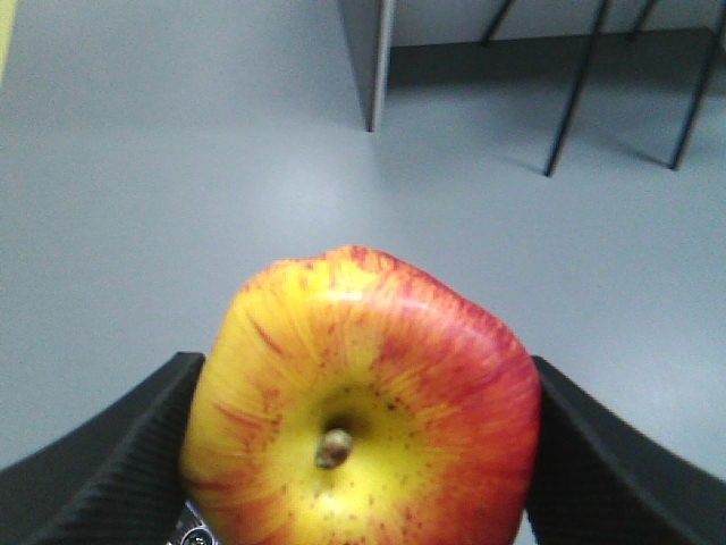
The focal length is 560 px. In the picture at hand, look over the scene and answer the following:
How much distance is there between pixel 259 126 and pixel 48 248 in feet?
1.897

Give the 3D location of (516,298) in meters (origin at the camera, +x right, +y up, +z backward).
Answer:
(0.338, -0.110, -1.236)

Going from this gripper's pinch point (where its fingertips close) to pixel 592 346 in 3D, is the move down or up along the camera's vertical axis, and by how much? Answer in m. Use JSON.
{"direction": "down", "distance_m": 0.179}

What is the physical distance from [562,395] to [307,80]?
155.2cm

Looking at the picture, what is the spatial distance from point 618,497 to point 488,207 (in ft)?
4.329

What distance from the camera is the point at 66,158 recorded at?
54.49 inches

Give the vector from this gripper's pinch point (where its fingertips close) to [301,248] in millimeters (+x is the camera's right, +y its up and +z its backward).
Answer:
(-145, 31, -1161)

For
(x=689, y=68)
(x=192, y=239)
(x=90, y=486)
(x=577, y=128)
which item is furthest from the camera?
(x=689, y=68)

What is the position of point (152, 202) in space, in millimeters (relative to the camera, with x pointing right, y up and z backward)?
(-505, 109, -1335)

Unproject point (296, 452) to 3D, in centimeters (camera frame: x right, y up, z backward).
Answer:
(-1.1, -3.4, -9.3)

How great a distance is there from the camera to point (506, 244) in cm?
130.5

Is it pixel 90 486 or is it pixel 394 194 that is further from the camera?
pixel 394 194

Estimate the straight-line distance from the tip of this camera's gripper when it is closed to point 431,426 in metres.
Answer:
0.030

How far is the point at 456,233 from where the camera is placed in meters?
1.317

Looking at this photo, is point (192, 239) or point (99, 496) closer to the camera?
point (99, 496)

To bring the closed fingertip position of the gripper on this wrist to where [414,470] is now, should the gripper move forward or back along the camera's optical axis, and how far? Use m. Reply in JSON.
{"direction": "back", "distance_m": 0.027}

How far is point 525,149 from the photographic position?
146.0 cm

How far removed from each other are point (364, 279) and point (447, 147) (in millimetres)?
1397

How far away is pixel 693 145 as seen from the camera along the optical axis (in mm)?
1498

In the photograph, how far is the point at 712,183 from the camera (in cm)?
143.6

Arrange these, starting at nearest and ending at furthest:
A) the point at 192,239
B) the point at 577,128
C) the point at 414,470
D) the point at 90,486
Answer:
the point at 90,486, the point at 414,470, the point at 192,239, the point at 577,128

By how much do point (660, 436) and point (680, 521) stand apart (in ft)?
3.971

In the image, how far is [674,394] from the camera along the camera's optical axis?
1139 mm

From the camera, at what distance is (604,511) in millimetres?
82

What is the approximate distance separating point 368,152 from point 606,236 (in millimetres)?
613

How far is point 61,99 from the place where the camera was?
58.23 inches

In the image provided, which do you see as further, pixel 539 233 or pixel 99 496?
pixel 539 233
